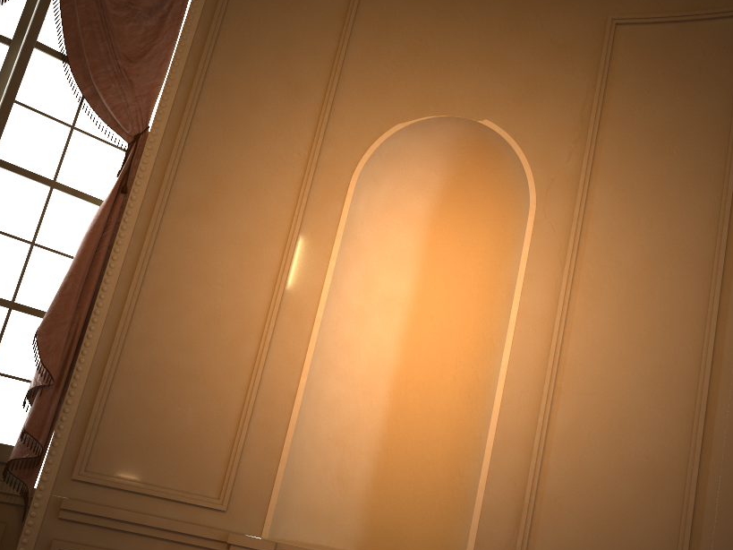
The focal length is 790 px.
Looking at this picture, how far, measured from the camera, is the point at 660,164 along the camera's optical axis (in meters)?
3.73

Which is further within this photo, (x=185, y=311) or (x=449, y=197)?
(x=449, y=197)

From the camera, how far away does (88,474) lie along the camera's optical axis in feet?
11.9

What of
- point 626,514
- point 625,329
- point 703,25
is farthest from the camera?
point 703,25

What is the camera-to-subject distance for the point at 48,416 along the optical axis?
3.58 meters

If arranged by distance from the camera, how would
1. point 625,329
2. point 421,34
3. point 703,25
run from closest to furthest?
point 625,329 < point 703,25 < point 421,34

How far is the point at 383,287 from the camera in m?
4.32

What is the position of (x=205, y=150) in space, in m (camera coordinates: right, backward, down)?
(-0.81, -4.08, -0.62)

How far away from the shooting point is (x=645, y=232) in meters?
3.64

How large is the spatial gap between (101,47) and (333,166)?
1261 millimetres

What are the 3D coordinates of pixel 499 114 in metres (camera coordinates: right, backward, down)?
(0.69, -4.11, -0.83)

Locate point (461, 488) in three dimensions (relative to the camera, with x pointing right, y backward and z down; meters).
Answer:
(0.47, -3.84, 1.05)

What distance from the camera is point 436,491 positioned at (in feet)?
13.0

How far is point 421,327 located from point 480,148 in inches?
40.1

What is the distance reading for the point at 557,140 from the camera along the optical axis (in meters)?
3.98

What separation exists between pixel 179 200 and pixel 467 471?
1947 mm

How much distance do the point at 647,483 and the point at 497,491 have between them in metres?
0.66

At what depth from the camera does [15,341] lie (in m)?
3.83

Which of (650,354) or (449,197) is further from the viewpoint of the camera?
(449,197)

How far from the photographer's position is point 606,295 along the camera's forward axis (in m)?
3.62

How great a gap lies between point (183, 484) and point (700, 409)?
2321 millimetres

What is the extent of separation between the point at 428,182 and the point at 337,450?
1.55 meters

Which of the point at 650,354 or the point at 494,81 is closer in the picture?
the point at 650,354
